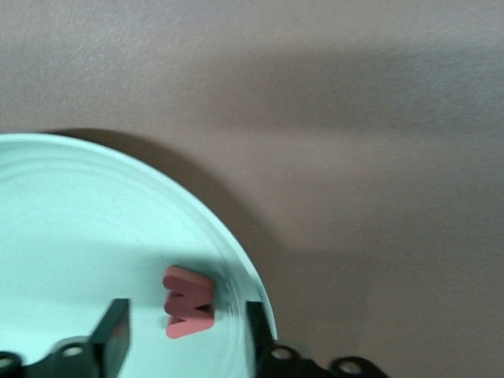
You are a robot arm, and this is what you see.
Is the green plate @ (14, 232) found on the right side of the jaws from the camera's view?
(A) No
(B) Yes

A

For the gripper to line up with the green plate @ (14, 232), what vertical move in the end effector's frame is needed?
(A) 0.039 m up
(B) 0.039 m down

A

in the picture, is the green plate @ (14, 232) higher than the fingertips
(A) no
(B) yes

B

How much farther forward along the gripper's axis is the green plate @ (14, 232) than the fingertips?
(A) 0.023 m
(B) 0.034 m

A

